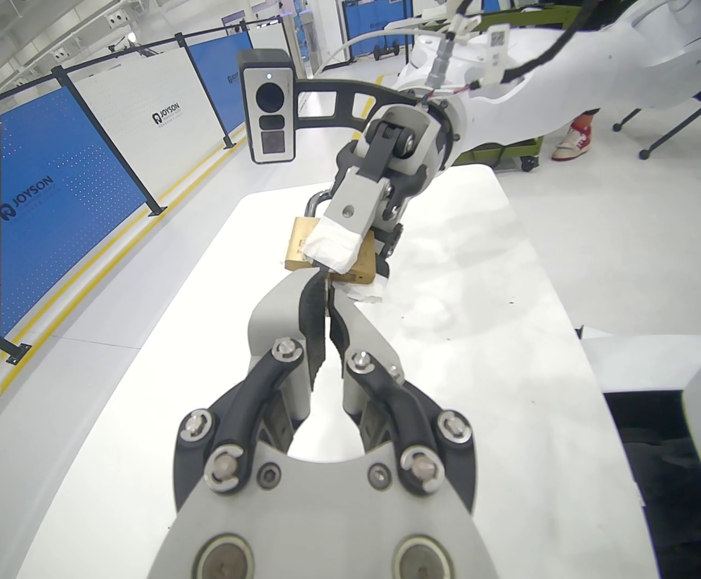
The distance from the brass padlock at (298,242) to the point at (145,550) is 1 ft.
The distance from the point at (70,142) to the key at (327,289) is 8 ft.
The distance from the point at (230,94) to the point at (601,142) is 12 ft.
The distance from the point at (360,69) to the point at (567,366) is 19 ft.
The point at (230,94) sits 10 ft from the camera.
